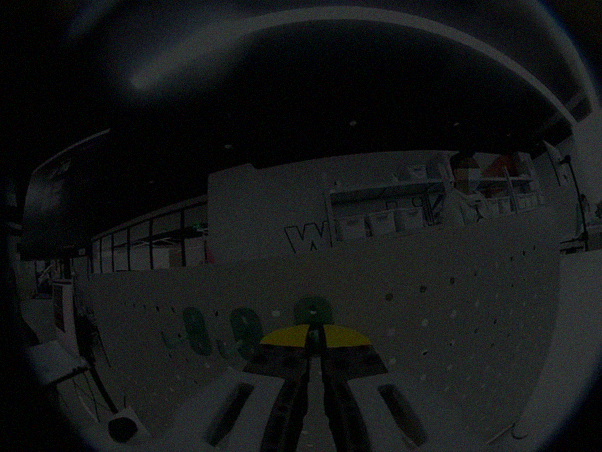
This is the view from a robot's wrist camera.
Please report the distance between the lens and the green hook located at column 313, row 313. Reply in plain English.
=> It's roughly 0.4 feet from the lens.
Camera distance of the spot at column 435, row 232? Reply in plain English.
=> About 0.4 feet.
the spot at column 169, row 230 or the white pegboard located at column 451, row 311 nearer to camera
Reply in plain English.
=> The white pegboard located at column 451, row 311, it seems.
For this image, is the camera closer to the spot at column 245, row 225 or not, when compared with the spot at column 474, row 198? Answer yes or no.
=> No.
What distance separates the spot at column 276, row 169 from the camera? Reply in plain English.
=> Depth: 9.4 feet.
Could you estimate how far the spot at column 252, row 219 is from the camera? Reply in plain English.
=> The spot at column 252, row 219 sits about 8.8 feet away.
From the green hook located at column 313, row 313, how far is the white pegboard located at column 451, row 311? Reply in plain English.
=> Approximately 0.3 feet.
